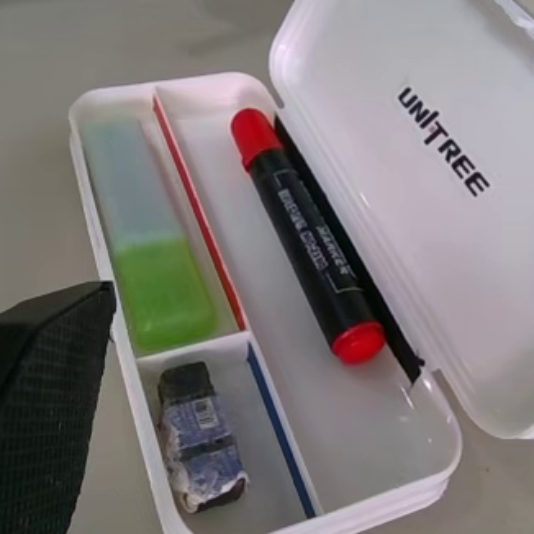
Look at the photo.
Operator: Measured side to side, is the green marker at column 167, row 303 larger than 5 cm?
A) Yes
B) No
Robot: B
